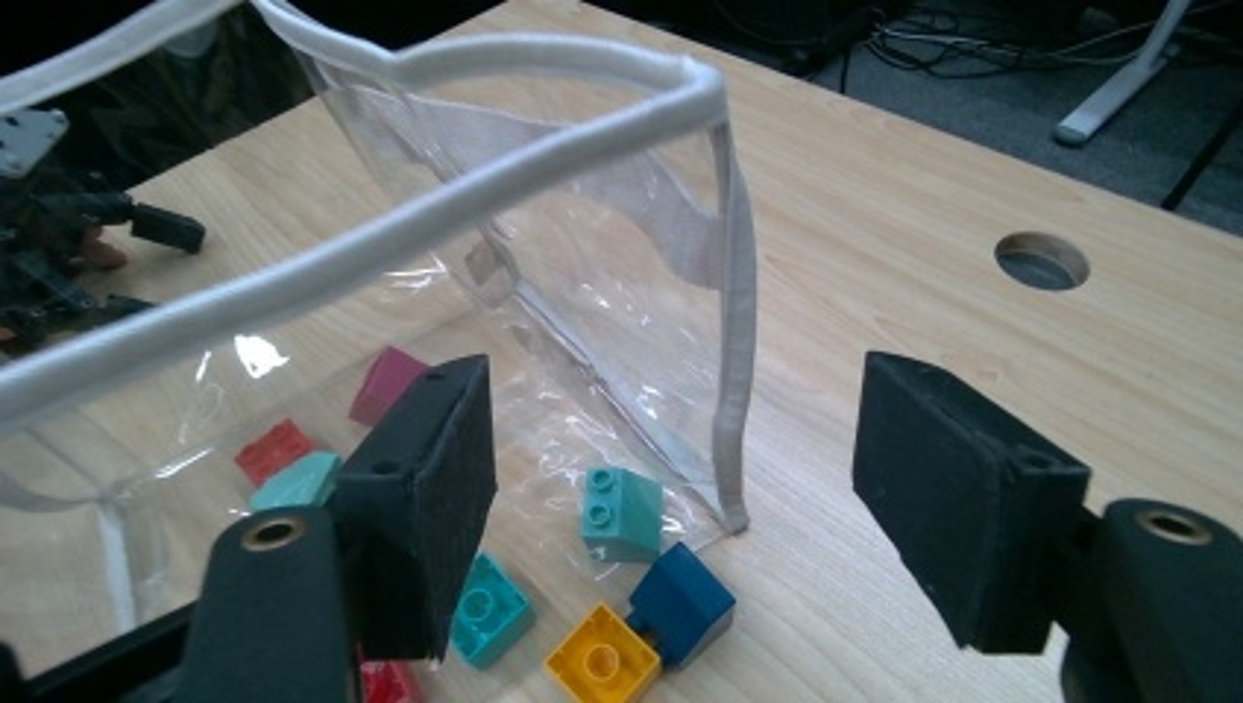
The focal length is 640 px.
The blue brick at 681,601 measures 4 cm across.
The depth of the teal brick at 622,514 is 26 cm.
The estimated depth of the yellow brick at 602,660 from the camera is 24 cm.
